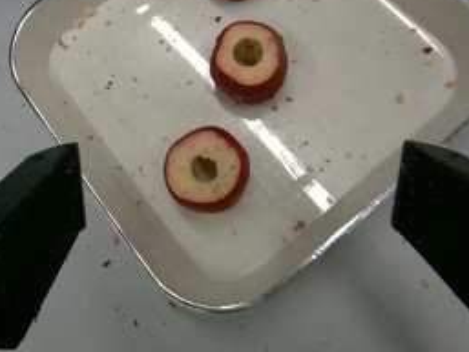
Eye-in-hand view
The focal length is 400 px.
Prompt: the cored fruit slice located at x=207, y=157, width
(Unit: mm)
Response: 29 millimetres

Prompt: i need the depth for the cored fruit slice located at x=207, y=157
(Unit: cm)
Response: 13.7 centimetres

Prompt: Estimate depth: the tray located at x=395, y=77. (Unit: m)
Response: 0.154 metres

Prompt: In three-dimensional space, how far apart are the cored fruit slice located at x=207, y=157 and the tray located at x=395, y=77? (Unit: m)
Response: 0.082 metres

